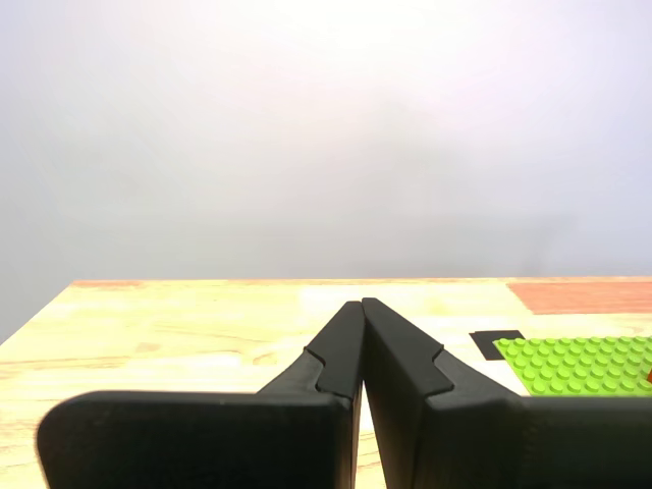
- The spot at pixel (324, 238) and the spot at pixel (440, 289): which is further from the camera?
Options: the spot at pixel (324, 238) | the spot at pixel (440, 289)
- the spot at pixel (324, 238)
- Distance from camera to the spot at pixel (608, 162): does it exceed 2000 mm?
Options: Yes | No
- No
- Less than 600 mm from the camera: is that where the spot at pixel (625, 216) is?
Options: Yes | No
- No
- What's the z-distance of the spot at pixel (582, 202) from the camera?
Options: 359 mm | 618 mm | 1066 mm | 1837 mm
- 1066 mm
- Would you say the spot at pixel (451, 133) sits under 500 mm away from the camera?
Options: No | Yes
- No
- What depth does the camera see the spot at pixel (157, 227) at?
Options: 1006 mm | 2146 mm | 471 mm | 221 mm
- 1006 mm
